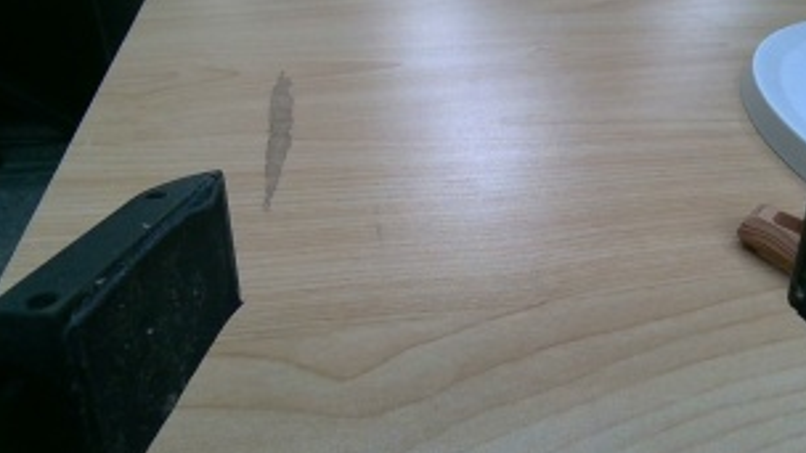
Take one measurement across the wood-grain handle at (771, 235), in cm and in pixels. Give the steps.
True span: about 1.5 cm
Endpoints: (761, 257), (784, 212)
Apparent span = sqrt((784 - 761)^2 + (257 - 212)^2) = 51 px
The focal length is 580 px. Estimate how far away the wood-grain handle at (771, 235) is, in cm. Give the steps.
Depth = focal length * true span / apparent span = 580 * 1.5 / 51 = 17.1 cm
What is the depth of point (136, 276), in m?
0.07
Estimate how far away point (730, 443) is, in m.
0.13
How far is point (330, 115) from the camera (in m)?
0.23
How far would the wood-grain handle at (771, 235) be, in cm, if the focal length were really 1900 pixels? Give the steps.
Depth = focal length * true span / apparent span = 1900 * 1.5 / 51 = 55.9 cm
